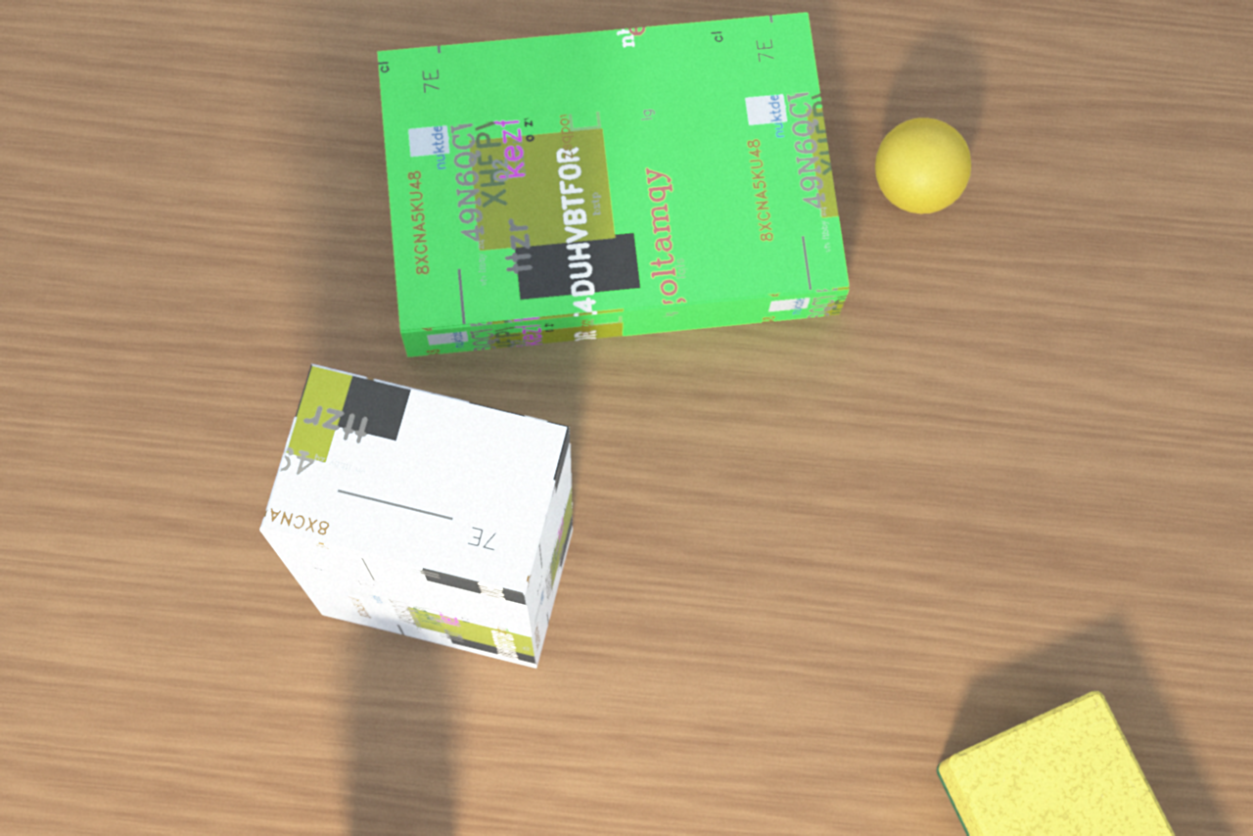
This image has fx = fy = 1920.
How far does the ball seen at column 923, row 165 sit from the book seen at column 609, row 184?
About 13.8 centimeters.
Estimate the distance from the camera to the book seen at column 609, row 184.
About 84.6 centimeters.
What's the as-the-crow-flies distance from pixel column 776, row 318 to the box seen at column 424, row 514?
About 25.1 centimeters.
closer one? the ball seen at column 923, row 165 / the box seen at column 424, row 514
The box.
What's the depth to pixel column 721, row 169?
About 84.9 centimeters.
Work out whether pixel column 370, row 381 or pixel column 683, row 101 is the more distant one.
Pixel column 683, row 101.
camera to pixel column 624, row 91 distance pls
About 85.8 centimeters.
